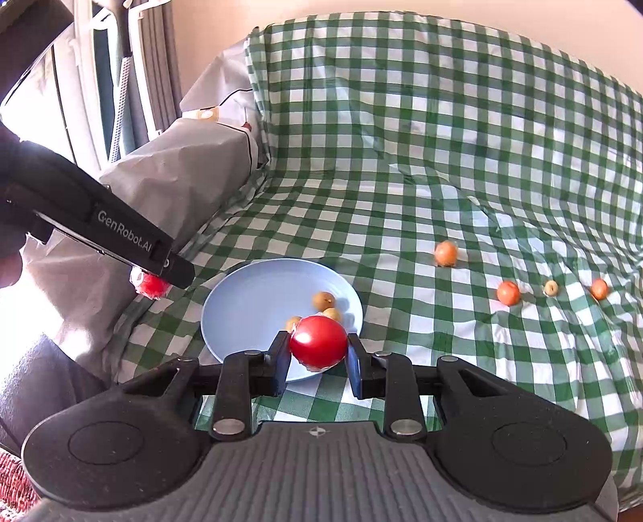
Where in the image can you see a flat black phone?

I can't tell, because I don't see any flat black phone.

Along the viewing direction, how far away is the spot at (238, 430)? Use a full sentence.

In this image, the depth of the spot at (238, 430) is roughly 2.2 in.

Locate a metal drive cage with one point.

I can't answer that: there isn't a metal drive cage in the photo.

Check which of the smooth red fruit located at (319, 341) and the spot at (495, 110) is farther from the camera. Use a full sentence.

As for the smooth red fruit located at (319, 341) and the spot at (495, 110), the farther away is the spot at (495, 110).

